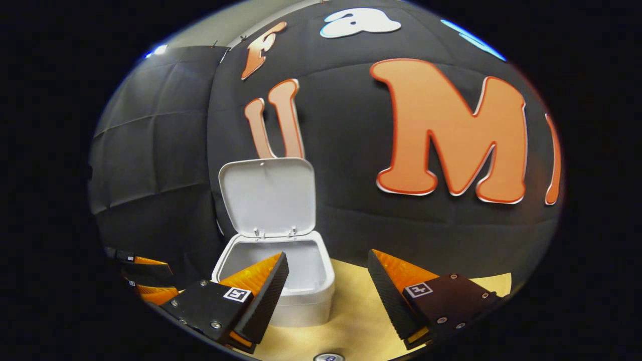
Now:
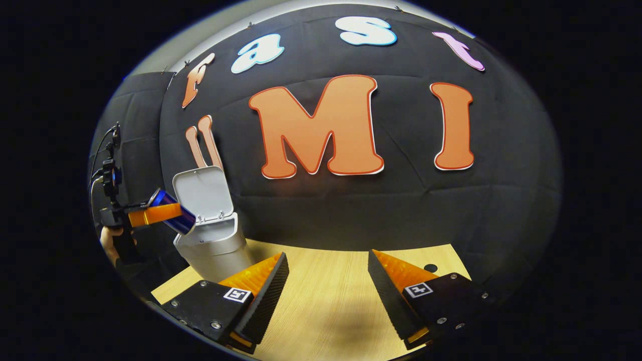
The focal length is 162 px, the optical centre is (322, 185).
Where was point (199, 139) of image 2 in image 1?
[266, 117]
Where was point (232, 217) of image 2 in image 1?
[310, 238]
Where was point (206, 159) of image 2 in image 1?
[275, 147]
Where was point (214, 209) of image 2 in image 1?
[283, 223]
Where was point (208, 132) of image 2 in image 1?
[288, 104]
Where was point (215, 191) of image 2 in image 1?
[291, 197]
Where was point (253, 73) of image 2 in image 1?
[361, 40]
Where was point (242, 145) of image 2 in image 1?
[342, 133]
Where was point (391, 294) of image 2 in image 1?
on the gripper
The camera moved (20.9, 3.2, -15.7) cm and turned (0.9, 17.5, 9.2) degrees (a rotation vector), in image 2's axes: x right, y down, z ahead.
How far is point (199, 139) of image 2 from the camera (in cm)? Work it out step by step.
In image 1: (266, 117)
Lens distortion: too large to triangulate
Depth ≈ 57.1 cm
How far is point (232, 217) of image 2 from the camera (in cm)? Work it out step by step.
In image 1: (310, 238)
Lens distortion: too large to triangulate
Depth ≈ 52.6 cm
